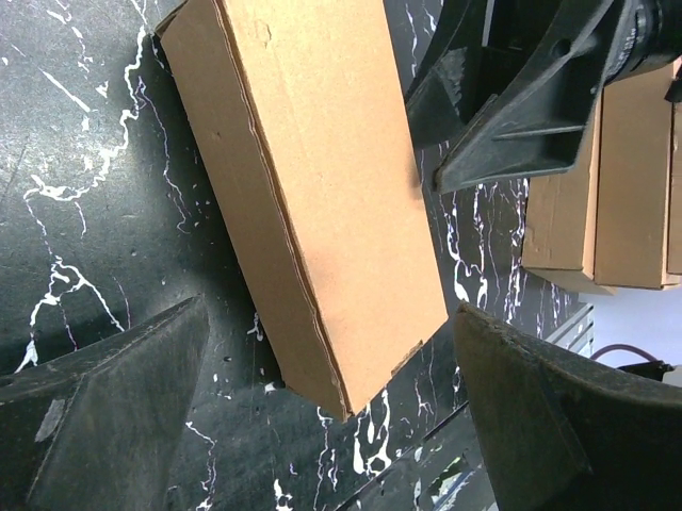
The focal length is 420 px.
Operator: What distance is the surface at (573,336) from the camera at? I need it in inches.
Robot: 25.1 in
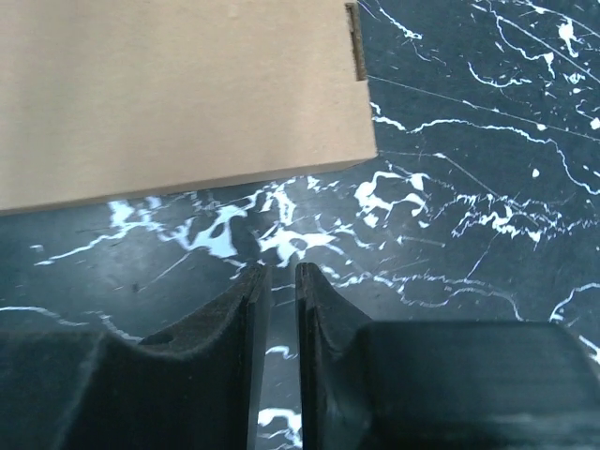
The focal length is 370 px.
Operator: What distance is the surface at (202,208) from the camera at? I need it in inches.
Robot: 7.4 in
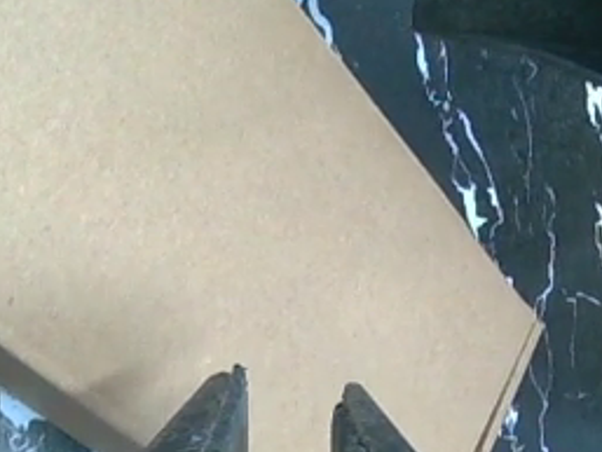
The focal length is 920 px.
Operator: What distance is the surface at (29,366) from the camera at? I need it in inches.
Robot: 6.0 in
